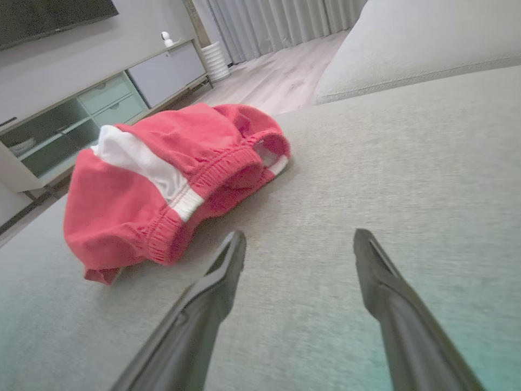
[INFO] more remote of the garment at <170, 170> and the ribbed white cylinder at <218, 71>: the ribbed white cylinder
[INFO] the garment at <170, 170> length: 0.18 meters
